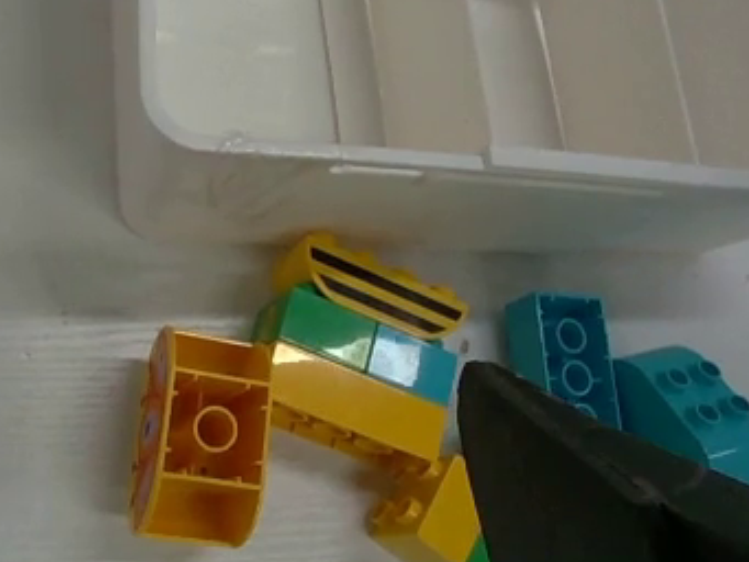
Input: Moving forward 0.63 inches along where it's aimed, does the hand stay short of the yellow brick at (203, 446)? Return JSON.
Output: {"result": true}
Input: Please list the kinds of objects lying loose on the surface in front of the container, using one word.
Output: Bricks
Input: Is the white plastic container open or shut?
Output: The white plastic container is open.
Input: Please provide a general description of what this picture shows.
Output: Several colourful toy building bricks lie on a pale surface beside a white plastic container, with a dark gripper part visible at the lower right.
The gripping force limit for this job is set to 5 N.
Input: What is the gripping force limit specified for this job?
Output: The gripping force limit is 5 N.
